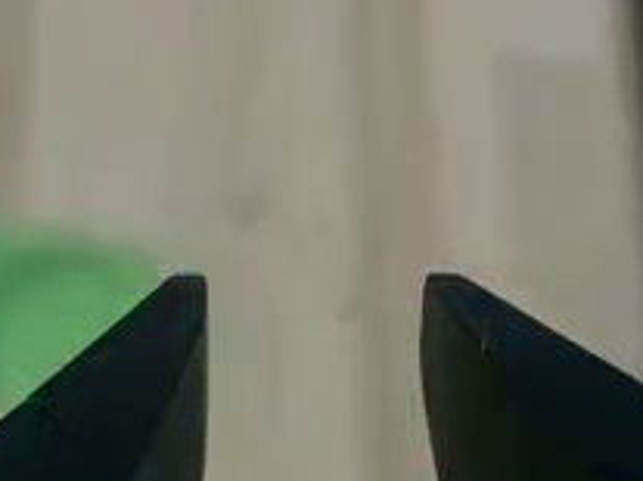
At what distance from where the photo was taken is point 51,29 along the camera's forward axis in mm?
280

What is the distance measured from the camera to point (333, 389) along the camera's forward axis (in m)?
0.28

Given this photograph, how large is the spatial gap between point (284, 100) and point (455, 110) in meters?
0.05

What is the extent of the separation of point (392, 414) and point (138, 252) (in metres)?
0.08

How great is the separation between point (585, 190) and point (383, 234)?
0.215ft

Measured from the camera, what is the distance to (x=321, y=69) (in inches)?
11.73

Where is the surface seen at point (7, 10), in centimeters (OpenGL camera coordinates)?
(-9.0, 6.6, -27.7)

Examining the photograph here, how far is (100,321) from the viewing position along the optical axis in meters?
0.26

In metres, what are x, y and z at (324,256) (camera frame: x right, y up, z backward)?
(0.000, -0.004, -0.287)

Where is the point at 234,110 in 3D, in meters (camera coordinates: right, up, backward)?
(-0.026, 0.038, -0.288)

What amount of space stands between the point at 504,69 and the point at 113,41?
0.394 ft

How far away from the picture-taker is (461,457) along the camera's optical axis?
0.10 metres

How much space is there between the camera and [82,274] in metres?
0.27

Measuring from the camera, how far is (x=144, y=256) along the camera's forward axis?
274 mm

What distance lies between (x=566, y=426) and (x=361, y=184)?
221 mm

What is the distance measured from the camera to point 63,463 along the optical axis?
0.213 feet

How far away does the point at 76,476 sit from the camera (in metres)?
0.06
